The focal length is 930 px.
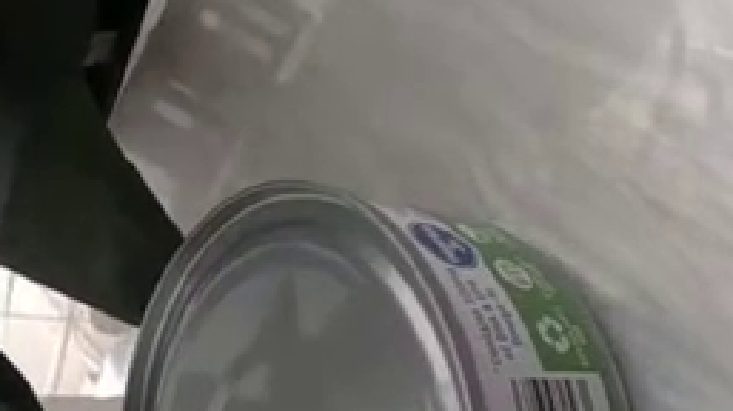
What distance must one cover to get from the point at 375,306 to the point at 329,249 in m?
0.012

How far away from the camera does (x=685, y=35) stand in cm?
12.6

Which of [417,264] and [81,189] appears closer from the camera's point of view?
[417,264]

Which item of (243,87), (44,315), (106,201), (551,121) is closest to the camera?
(551,121)

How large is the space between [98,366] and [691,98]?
0.606 feet

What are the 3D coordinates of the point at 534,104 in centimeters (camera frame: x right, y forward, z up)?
(2.7, 14.5, 1.6)

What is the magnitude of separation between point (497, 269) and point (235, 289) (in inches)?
1.75

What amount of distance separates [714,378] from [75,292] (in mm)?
129

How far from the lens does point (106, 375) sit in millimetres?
248

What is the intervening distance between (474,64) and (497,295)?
55 mm

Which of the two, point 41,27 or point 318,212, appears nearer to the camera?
point 318,212

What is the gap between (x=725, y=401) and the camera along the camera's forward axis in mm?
113

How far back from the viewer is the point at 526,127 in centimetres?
14.6

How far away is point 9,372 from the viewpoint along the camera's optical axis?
0.136m

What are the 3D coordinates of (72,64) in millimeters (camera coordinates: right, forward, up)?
(-55, 182, 26)

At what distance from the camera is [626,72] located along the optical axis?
132 millimetres

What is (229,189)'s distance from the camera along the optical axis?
0.694ft

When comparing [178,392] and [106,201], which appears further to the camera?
[106,201]

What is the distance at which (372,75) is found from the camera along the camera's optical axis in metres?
0.177

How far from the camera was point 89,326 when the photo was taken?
0.853 ft

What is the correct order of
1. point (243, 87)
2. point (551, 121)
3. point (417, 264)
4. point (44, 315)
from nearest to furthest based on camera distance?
point (417, 264), point (551, 121), point (243, 87), point (44, 315)

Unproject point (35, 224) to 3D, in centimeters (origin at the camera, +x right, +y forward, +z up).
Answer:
(-6.6, 19.0, -0.4)

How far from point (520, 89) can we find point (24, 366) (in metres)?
0.210
